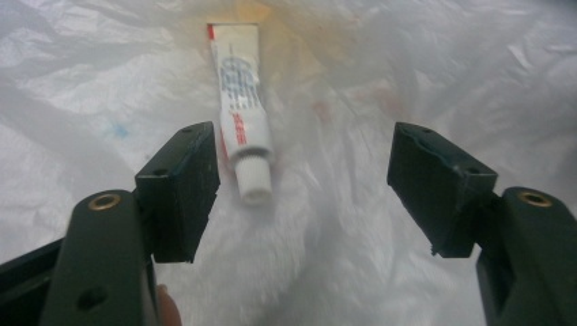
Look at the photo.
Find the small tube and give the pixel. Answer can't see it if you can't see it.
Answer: column 240, row 107
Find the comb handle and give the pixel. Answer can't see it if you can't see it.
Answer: can't see it
